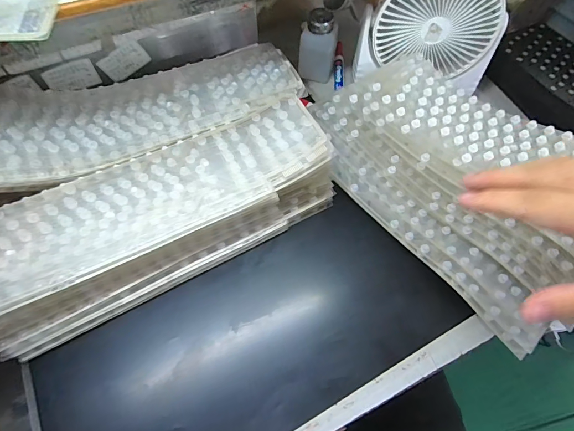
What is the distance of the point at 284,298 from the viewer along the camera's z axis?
0.425m

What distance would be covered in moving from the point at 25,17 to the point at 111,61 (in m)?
0.211

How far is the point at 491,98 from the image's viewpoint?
2.015 feet

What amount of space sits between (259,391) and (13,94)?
1.410ft

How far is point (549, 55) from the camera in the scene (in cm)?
57.0

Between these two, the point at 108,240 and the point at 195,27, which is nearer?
the point at 108,240

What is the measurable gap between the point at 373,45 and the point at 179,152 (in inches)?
12.54

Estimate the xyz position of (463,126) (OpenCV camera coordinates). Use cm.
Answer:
(21.8, -11.0, 43.4)

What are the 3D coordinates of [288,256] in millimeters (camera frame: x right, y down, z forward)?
(2, 52, 452)

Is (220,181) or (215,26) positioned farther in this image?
(215,26)

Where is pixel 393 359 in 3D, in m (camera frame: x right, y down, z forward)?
(0.121, 0.163, 0.398)

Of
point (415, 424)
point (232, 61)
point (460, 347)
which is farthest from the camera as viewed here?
point (415, 424)

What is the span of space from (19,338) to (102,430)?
4.97 inches

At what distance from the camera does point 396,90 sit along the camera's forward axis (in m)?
0.453

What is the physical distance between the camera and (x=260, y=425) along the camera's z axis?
357mm

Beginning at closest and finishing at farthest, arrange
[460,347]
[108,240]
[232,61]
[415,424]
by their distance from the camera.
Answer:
1. [108,240]
2. [460,347]
3. [232,61]
4. [415,424]

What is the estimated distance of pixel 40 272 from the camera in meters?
0.342

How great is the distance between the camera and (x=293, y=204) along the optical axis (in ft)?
1.498

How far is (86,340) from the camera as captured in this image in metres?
0.398

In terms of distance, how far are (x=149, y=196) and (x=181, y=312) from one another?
13.7 cm

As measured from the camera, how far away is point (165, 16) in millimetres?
326

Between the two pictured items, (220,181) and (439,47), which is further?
(439,47)

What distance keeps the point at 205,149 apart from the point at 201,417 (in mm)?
288
